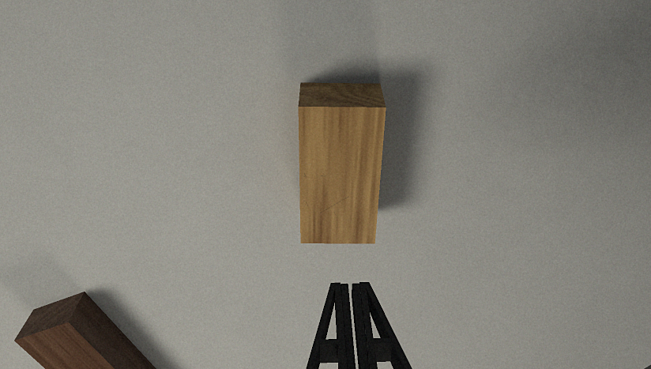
Give the 3D distance separating the spot at pixel x=561, y=195 and the block located at x=340, y=161. (Unit: cm) Use a full sentence.
The block located at x=340, y=161 lies at a distance from the spot at pixel x=561, y=195 of about 10.3 cm.
Range to the spot at pixel x=306, y=157 (cm)? Use a full sentence.
Along the camera's viewing axis, the spot at pixel x=306, y=157 is 19.2 cm out.
How far does the block located at x=340, y=161 lie from the point of view of this shot (cm)? Use a full sentence.
In this image, the depth of the block located at x=340, y=161 is roughly 19.3 cm.
